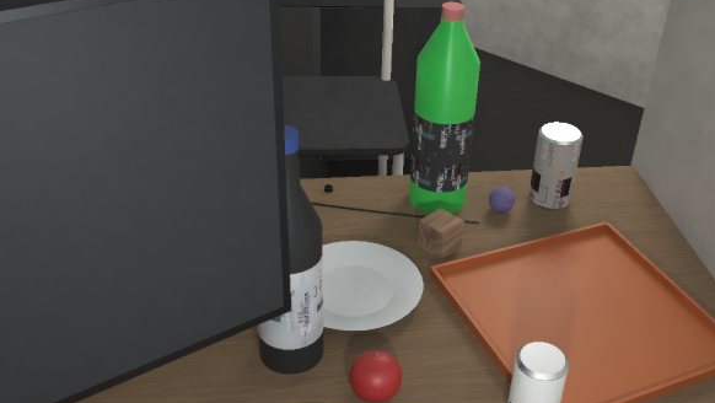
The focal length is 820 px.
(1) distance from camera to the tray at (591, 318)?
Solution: about 104.6 cm
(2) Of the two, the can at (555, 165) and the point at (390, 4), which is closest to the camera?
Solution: the can at (555, 165)
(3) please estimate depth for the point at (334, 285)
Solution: about 109.5 cm
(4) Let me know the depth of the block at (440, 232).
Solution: about 112.9 cm
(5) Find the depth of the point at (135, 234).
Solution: about 69.6 cm
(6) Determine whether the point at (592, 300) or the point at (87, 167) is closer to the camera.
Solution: the point at (87, 167)
